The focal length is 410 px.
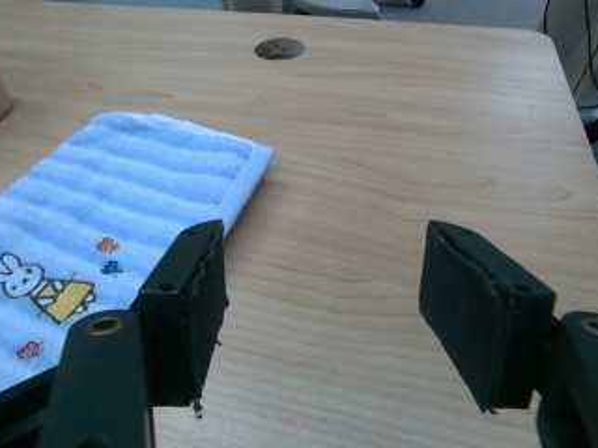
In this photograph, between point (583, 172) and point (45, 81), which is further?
point (45, 81)

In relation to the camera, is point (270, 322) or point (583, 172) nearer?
point (270, 322)

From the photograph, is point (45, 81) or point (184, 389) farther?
point (45, 81)

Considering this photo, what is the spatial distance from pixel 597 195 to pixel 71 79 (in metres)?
0.42

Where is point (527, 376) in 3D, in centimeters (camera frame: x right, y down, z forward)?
(4.1, 2.7, 7.3)

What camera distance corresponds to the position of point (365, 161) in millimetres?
269

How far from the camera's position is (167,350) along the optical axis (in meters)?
0.07

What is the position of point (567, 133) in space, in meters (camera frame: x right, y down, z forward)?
(0.185, -0.063, 0.284)

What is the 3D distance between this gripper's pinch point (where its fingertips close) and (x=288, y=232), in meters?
0.12

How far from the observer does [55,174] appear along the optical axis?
0.24 meters

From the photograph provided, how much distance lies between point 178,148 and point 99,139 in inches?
2.21

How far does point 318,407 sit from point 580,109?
5.045 feet

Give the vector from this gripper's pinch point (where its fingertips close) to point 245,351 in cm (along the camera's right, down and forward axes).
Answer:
(-3.0, 4.9, 6.8)

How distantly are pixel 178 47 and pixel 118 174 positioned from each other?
0.22 m

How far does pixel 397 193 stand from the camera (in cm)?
24.8

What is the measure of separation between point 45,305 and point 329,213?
15.2cm

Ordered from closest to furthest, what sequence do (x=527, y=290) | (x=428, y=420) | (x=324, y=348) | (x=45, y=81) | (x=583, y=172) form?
(x=527, y=290) → (x=428, y=420) → (x=324, y=348) → (x=583, y=172) → (x=45, y=81)

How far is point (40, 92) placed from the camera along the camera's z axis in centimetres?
34.7

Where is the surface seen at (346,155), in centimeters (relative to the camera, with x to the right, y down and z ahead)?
(3.2, -4.6, 27.4)

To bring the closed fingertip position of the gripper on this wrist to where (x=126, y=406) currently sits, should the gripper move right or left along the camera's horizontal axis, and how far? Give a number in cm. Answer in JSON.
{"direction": "left", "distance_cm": 2.8}

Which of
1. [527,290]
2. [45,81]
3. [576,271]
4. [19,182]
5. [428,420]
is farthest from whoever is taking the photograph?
[45,81]

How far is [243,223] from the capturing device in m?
0.23

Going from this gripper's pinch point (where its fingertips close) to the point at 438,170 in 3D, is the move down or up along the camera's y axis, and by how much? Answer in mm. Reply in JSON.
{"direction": "up", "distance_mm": 43}

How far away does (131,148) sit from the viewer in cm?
25.5

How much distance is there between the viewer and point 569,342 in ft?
0.21

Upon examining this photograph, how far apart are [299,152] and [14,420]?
236 mm

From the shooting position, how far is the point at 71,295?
0.19 meters
